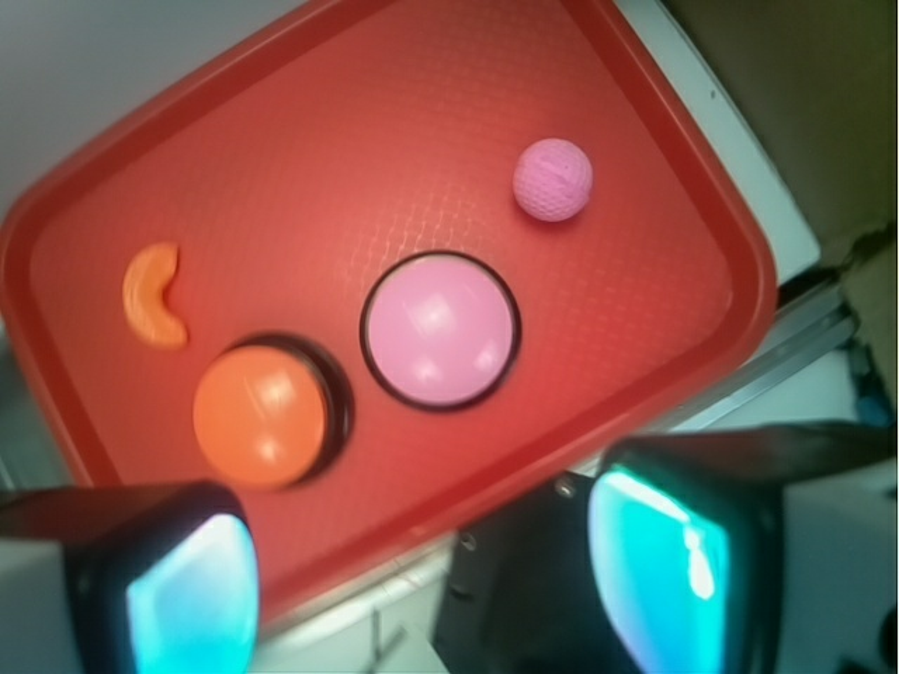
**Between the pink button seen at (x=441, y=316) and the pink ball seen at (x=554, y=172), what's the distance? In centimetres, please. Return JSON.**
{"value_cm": 8.9}

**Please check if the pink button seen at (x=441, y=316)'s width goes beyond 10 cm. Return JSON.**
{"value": false}

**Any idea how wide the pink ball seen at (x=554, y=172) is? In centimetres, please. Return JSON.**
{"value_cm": 3.9}

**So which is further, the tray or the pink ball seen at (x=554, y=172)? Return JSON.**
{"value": "tray"}

